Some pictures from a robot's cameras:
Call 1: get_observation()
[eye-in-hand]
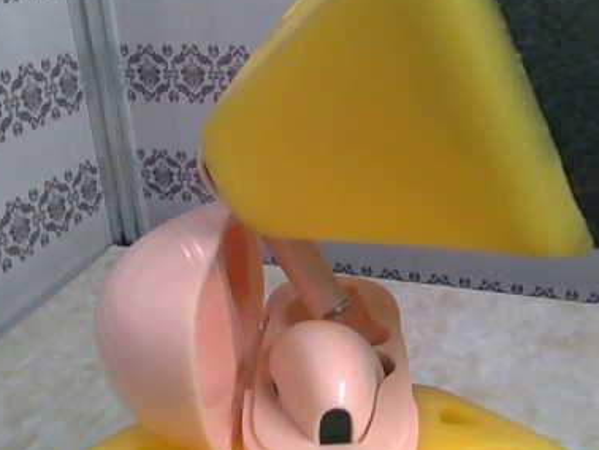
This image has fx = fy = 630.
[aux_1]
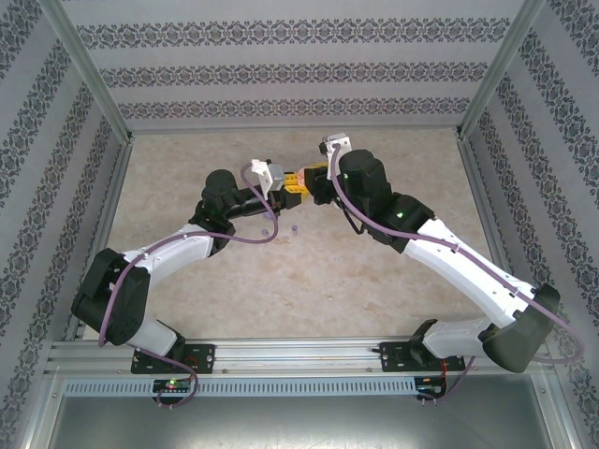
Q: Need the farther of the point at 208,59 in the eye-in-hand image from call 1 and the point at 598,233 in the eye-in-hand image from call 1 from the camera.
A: The point at 208,59 in the eye-in-hand image from call 1.
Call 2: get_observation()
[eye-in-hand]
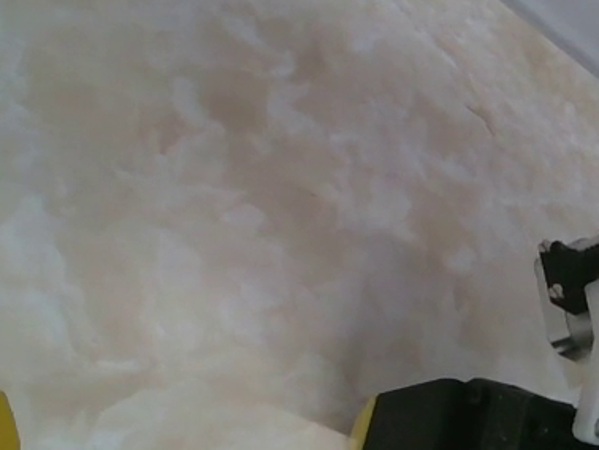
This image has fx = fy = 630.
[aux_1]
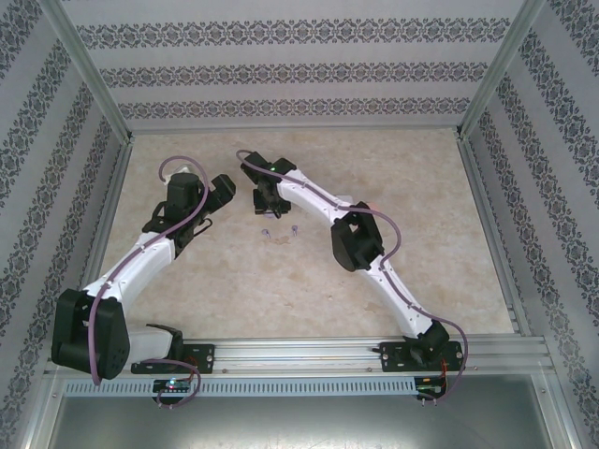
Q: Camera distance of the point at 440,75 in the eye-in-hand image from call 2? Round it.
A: 39 cm.
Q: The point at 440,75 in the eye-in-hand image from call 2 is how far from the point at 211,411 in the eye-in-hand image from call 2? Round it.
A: 25 cm.
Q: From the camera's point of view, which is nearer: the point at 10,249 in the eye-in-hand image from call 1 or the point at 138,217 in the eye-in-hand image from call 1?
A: The point at 10,249 in the eye-in-hand image from call 1.
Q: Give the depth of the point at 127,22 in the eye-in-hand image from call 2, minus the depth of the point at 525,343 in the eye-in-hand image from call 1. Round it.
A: -29 cm.
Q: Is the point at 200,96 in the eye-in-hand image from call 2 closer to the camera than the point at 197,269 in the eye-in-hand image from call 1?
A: No.
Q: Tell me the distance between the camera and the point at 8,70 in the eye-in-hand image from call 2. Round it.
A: 25 cm.
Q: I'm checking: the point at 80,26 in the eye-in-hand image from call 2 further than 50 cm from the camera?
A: No.
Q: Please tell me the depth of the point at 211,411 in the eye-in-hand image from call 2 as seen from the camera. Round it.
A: 25 cm.
